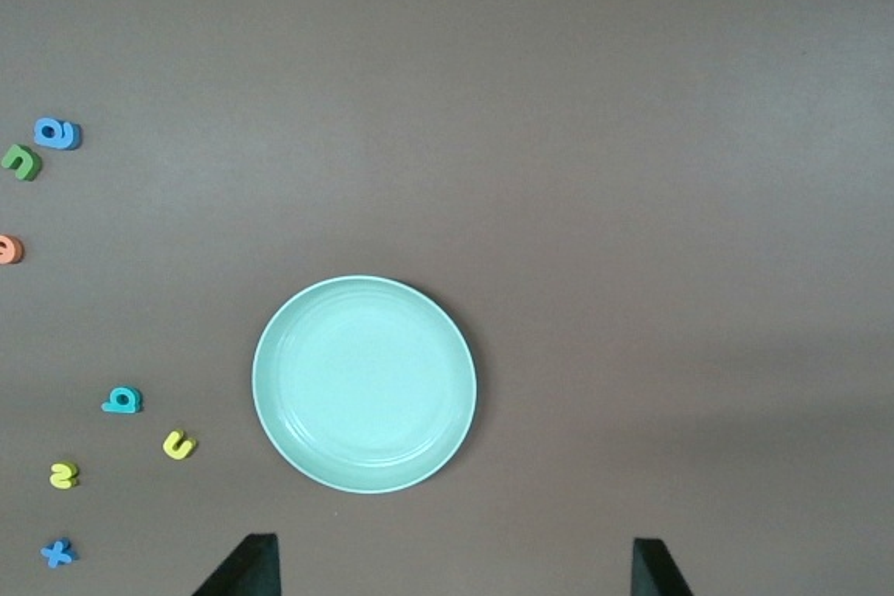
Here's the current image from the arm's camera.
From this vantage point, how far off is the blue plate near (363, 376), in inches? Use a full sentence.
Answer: In this image, the depth of the blue plate near (363, 376) is roughly 21.6 inches.
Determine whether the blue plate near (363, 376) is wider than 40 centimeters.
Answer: Nope.
